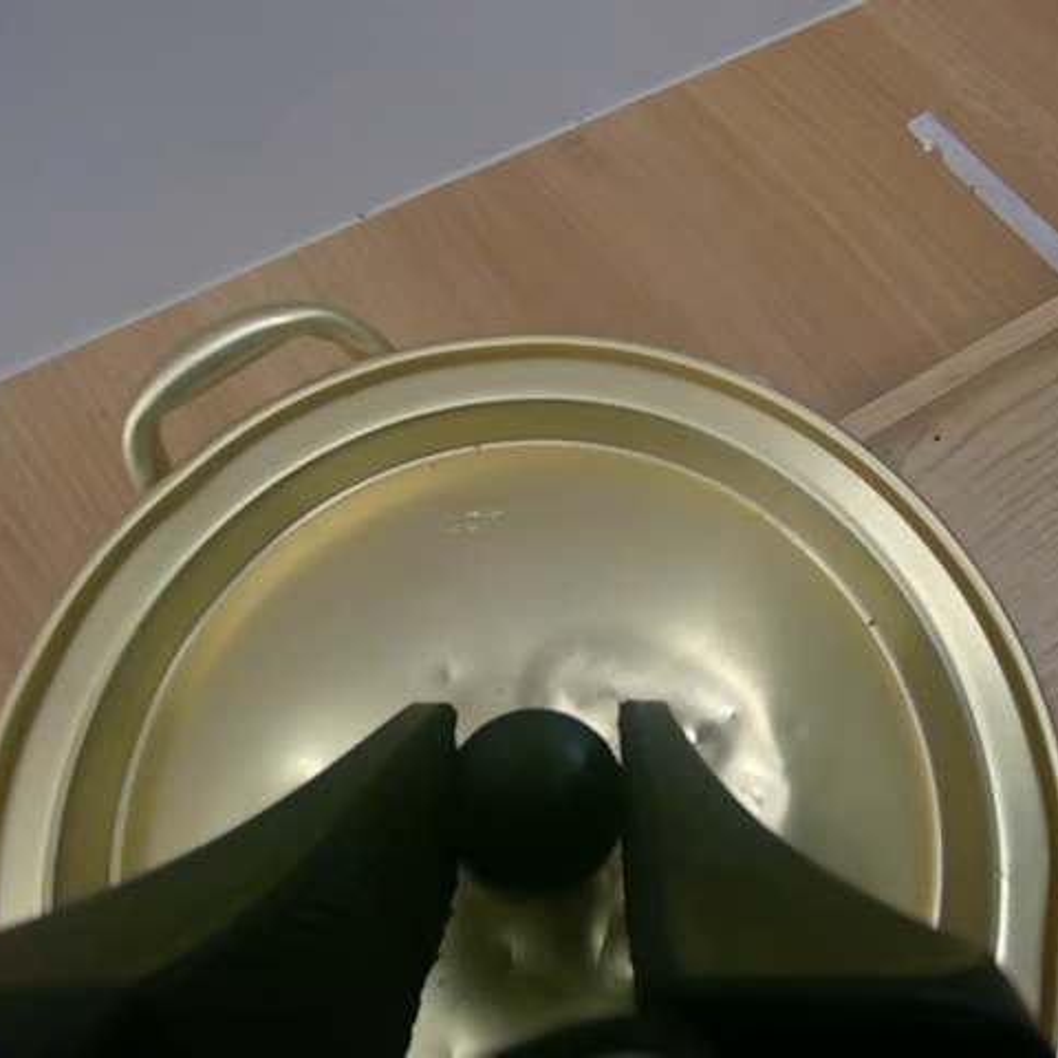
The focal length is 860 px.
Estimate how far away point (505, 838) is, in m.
0.114
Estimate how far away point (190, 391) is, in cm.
14.8
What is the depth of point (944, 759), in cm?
14.6
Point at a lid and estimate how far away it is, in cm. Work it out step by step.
Pixel: (578, 527)
Edge pixels: (53, 616), (1045, 713)
Size in the image = sqrt((1045 - 53)**2 + (713 - 616)**2) = 997 px
Physical size ~ 17.3 cm
Depth = focal length * physical size / size in the image = 860 * 17.3 / 997 = 14.9 cm
